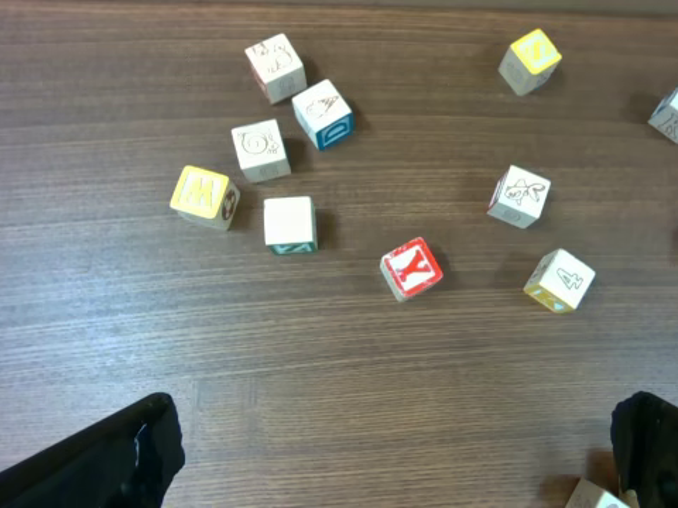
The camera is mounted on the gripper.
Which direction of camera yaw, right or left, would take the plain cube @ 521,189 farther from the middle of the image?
left
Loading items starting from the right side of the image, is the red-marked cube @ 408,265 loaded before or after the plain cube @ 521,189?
after
